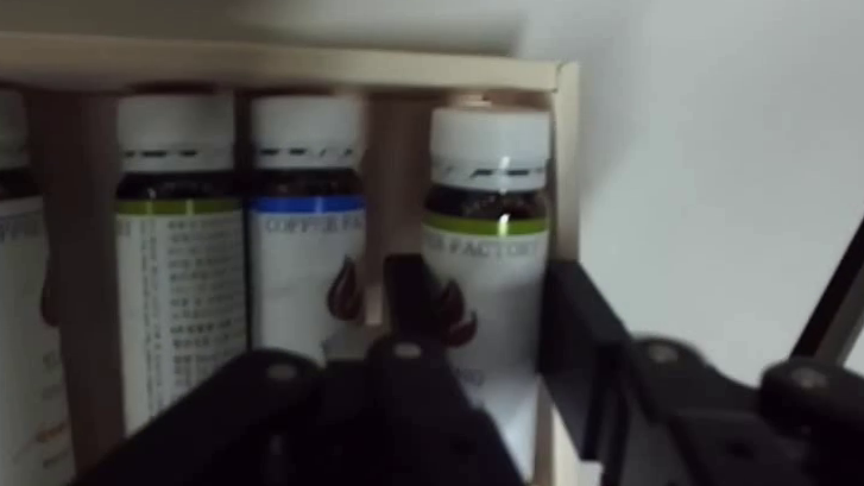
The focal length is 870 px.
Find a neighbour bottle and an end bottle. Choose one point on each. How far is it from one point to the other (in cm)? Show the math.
Neighbour bottle: pixel (303, 227), depth ≈ 16.4 cm
End bottle: pixel (498, 251), depth ≈ 16.3 cm
Offset in the image plane ≈ 3.7 cm
Depth offset = 16.4 - 16.3 = 0.1 cm
Total distance = √(offset in the image plane² + depth offset²) = √(3.7² + 0.1²) = 3.7 cm
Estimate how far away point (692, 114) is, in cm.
22.3
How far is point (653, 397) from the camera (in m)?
0.118
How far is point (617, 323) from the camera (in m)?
0.139
